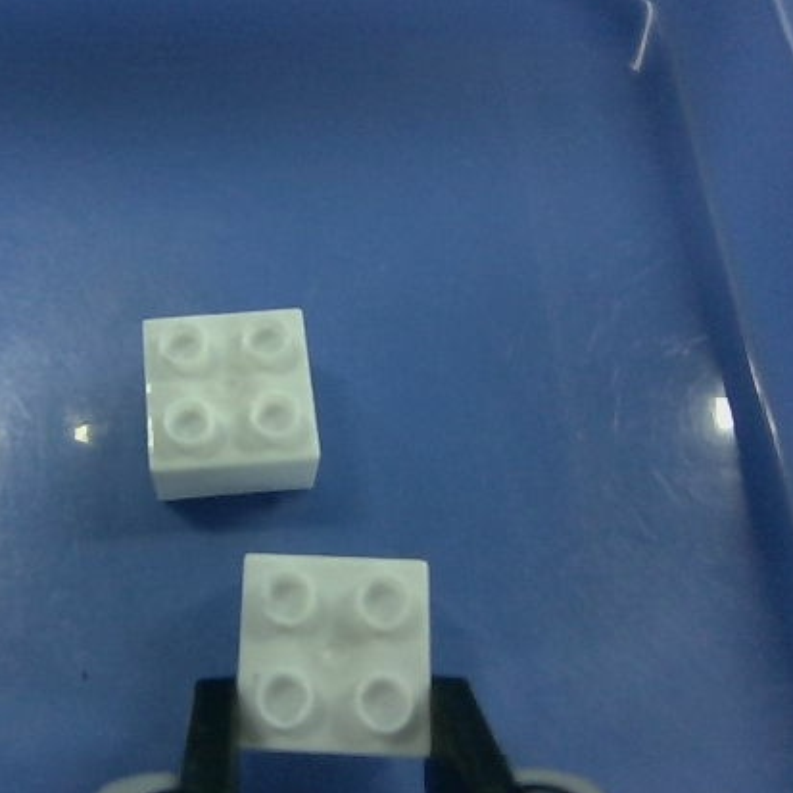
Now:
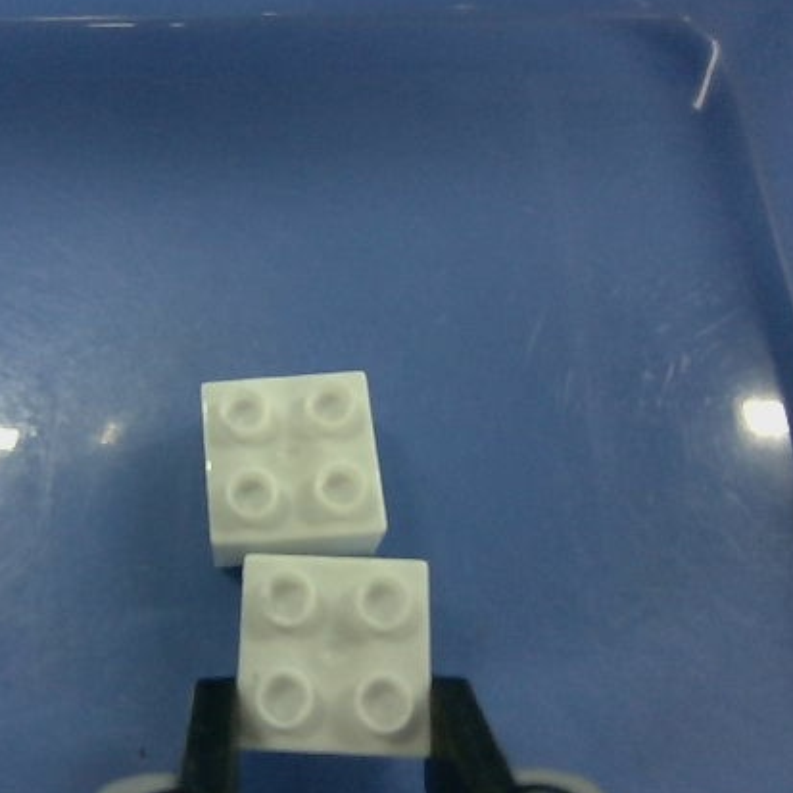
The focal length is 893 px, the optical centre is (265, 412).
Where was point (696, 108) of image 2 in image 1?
[633, 69]
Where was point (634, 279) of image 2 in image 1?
[570, 229]
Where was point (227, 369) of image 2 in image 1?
[171, 310]
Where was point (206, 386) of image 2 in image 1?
[147, 323]
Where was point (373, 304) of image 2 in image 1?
[316, 252]
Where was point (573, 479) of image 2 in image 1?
[507, 417]
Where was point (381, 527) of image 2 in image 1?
[314, 454]
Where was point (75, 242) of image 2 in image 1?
[26, 193]
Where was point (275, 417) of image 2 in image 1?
[213, 351]
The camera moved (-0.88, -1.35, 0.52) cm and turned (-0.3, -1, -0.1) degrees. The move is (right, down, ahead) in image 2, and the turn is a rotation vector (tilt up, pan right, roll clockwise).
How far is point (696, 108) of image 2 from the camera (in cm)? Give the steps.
Match in image 1: (633, 69)
Lens distortion: small
With the camera's turn undone = (633, 69) rotated by (0.3, 1, 0.1) degrees = (653, 62)
Shift in y = 62 - 108 = -46 px
Pixels from centre = 62 - 412 = -350 px
Depth = (focal length * move down - pixels from centre * move ahead) / shift = (893 * (-1.35) - (-350) * 0.52) / (-46) = (-1205.55 - (-182)) / (-46) = -1023.55 / (-46) = 22.3 cm
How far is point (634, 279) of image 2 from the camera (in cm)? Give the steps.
Match in image 1: (570, 229)
Lens distortion: small
With the camera's turn undone = (570, 229) rotated by (0.3, 1, 0.1) degrees = (588, 224)
Shift in y = 224 - 279 = -55 px
Pixels from centre = 224 - 412 = -188 px
Depth = (focal length * move down - pixels from centre * move ahead) / shift = (893 * (-1.35) - (-188) * 0.52) / (-55) = (-1205.55 - (-97.76)) / (-55) = -1107.79 / (-55) = 20.1 cm
